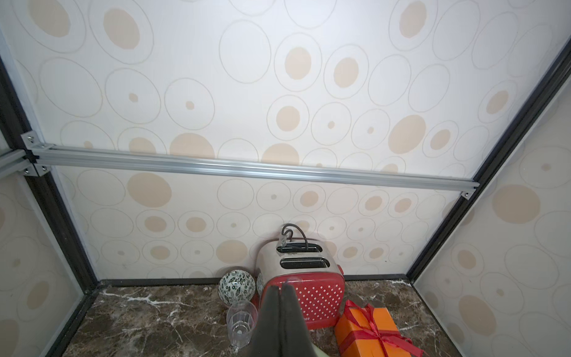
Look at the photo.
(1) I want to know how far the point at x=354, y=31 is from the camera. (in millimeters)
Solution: 433 millimeters.
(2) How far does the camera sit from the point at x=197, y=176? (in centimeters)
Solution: 54.1 centimeters.
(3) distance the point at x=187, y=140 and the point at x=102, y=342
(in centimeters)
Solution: 53.5 centimeters.
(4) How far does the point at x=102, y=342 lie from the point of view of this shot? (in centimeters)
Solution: 51.2 centimeters.
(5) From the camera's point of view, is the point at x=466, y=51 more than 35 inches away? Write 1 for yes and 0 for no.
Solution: 0
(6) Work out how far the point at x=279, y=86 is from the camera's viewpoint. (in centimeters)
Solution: 46.1 centimeters.
